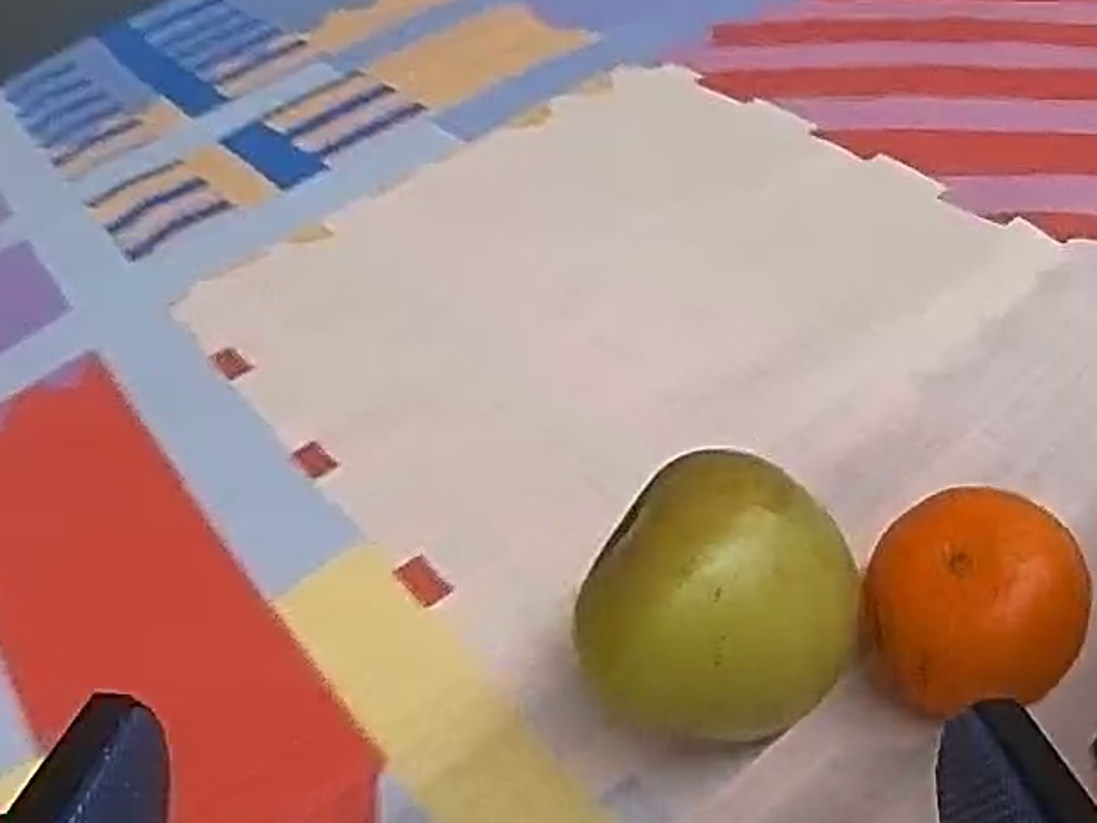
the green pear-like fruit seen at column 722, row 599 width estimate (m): 0.045
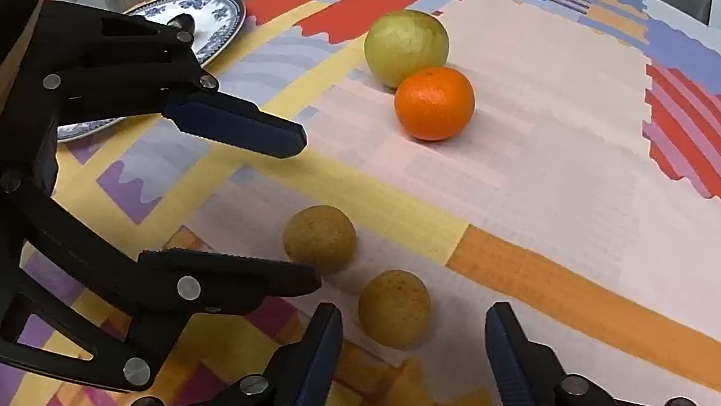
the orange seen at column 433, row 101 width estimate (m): 0.040
